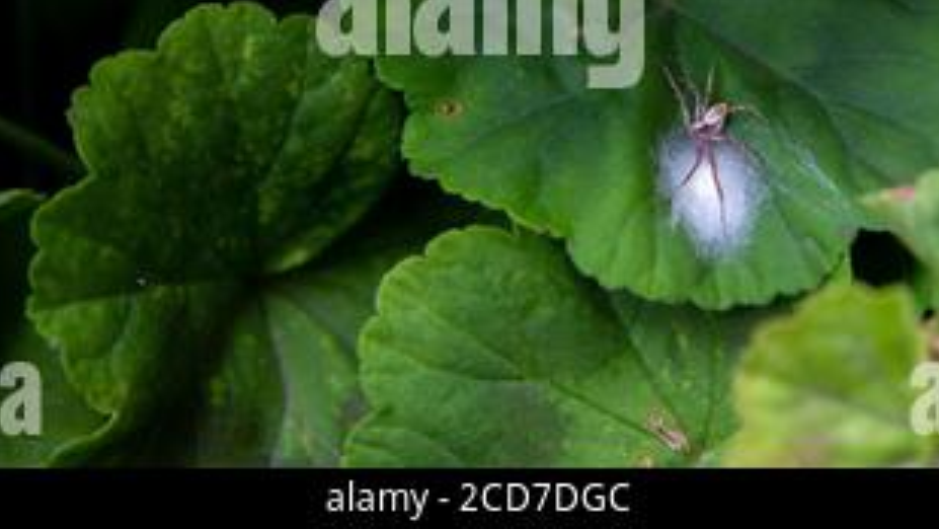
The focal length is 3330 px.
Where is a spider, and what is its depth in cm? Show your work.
Position in the image: (706, 126)
Endpoints: (709, 71), (724, 220)
Apparent span = sqrt((724 - 709)^2 + (220 - 71)^2) = 150 px
Physical span ≈ 1.7 cm
Distance from the camera = focal length * physical span / apparent span = 3330 * 1.7 / 150 = 37.7 cm
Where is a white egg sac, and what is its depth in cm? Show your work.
Position in the image: (703, 196)
Endpoints: (670, 135), (742, 244)
Apparent span = sqrt((742 - 670)^2 + (244 - 135)^2) = 131 px
Physical span ≈ 1.5 cm
Distance from the camera = focal length * physical span / apparent span = 3330 * 1.5 / 131 = 38.1 cm
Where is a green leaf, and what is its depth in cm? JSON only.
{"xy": [730, 7], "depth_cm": 38.2}
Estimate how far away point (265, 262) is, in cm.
38.4
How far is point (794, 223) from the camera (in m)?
0.368
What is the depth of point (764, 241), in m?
0.366
